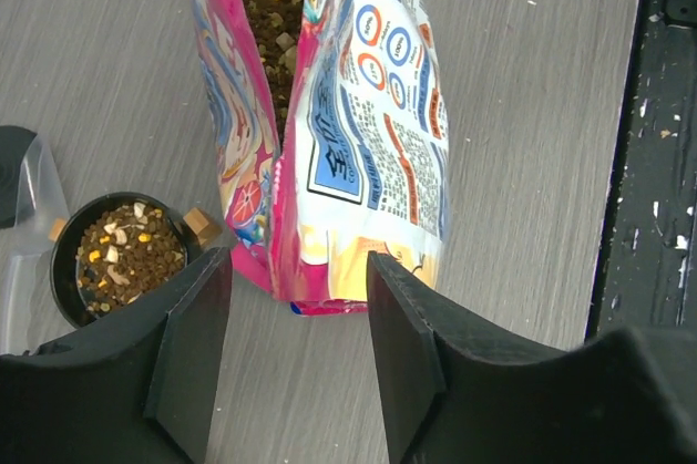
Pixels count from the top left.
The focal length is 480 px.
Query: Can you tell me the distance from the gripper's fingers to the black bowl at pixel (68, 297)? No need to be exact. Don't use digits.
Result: three hundred fifty-four millimetres
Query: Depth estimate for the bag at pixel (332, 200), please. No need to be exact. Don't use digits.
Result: two hundred millimetres
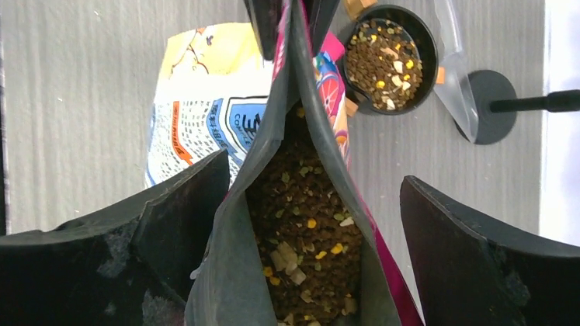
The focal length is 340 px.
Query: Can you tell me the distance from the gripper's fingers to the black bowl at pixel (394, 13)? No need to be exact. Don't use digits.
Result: three hundred twenty millimetres
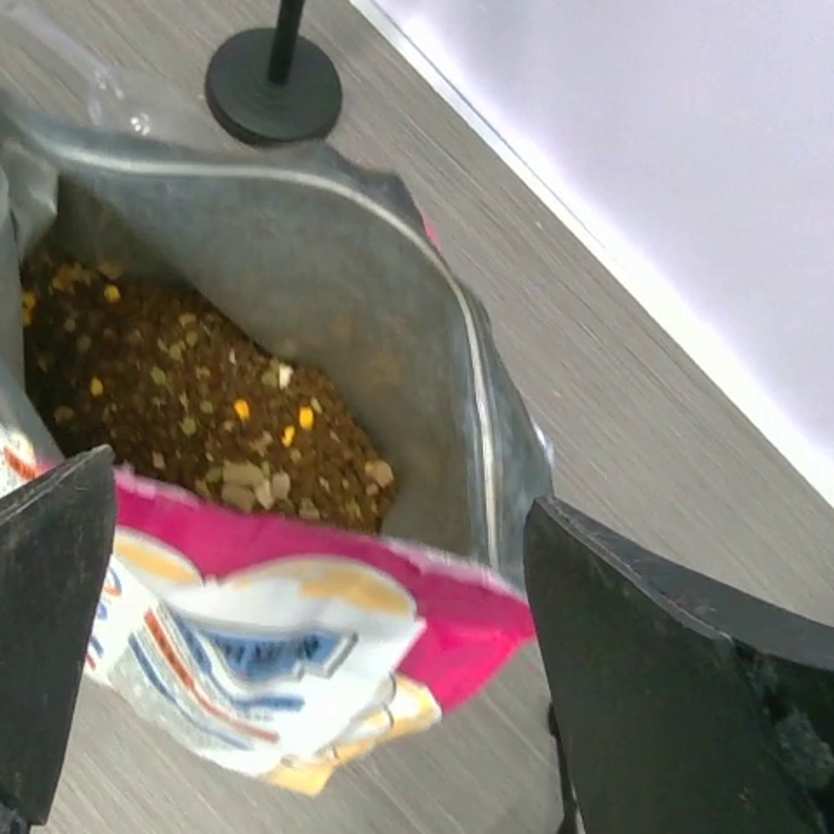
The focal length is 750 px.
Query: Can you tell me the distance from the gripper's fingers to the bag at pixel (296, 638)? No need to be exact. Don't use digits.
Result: one hundred one millimetres
